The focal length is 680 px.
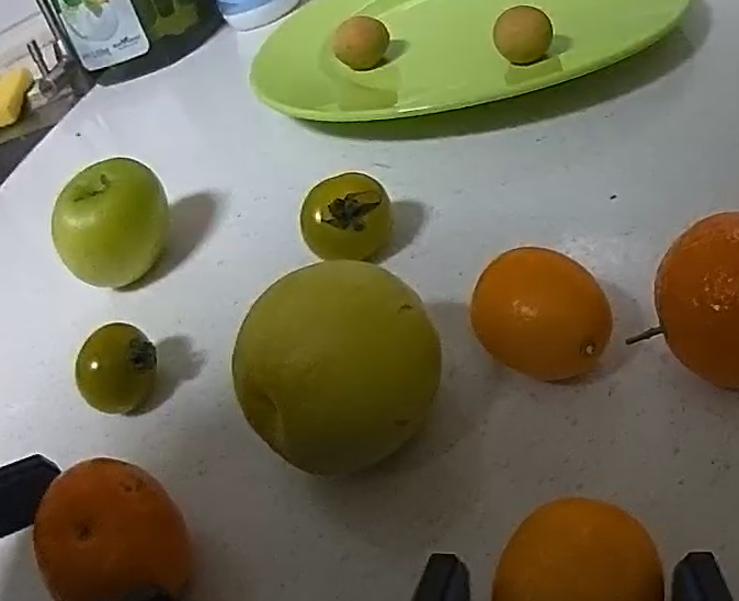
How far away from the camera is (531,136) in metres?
0.25

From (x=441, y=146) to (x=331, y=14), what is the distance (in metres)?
0.16

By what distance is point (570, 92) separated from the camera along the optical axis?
0.26 meters

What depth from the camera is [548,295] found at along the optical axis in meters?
0.15

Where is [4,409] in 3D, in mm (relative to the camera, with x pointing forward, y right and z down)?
(248, -154, 37)

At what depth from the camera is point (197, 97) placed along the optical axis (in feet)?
1.29

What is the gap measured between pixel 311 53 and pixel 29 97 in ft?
1.42

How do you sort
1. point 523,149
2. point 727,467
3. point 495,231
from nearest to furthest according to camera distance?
1. point 727,467
2. point 495,231
3. point 523,149

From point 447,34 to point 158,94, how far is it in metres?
0.20

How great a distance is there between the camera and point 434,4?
36.4 cm

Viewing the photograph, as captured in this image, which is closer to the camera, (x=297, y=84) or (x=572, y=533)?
(x=572, y=533)

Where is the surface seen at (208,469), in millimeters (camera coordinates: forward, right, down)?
(187, -48, 46)

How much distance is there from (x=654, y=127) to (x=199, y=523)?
20.3 cm

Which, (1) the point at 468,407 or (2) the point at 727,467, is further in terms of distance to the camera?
(1) the point at 468,407

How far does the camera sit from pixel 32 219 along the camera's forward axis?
36.5 cm

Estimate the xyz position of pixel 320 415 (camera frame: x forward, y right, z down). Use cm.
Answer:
(14.2, -1.1, 2.4)

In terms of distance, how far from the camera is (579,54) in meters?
0.26

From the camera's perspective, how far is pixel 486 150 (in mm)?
248

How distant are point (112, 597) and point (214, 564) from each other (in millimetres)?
33

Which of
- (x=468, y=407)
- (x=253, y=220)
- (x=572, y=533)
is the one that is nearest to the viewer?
(x=572, y=533)

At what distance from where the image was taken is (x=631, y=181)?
212 mm

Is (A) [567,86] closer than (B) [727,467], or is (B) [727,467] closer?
(B) [727,467]

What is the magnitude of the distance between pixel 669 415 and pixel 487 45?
218 millimetres
